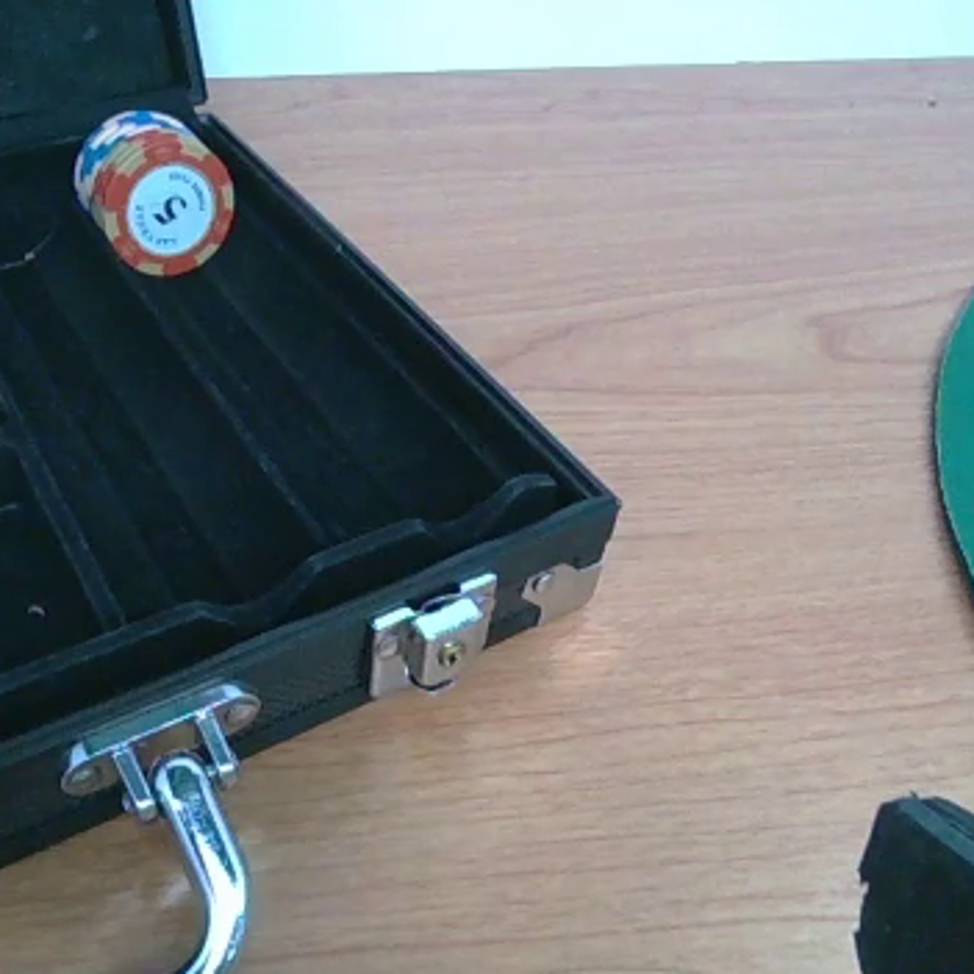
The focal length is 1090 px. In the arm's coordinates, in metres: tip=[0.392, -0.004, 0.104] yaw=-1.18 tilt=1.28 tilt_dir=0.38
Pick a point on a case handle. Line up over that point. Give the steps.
Case handle: at (220, 889)
Going straight down, the gripper lands: below the image
Offset right in the image ≈ -0.020 m
Offset up in the image ≈ 0.038 m
Image right, in the arm's axes = (cos(yaw), sin(yaw)) = (cos(-1.18), sin(-1.18)) = (0.381, -0.925)
Image up, in the arm's axes = (-sin(yaw), cos(yaw)) = (0.925, 0.381)
Move = offset right × image right + offset up × image up = -0.020 × (0.381, -0.925) + 0.038 × (0.925, 0.381) = (0.028, 0.033) m
New position = tip + move = (0.392, -0.004) + (0.028, 0.033) = (0.420, 0.029) m
Length of the move = √(0.028² + 0.033²) = 0.043 m
Already lined up (within 0.02 m)? 0.043 ≥ 0.02, so no
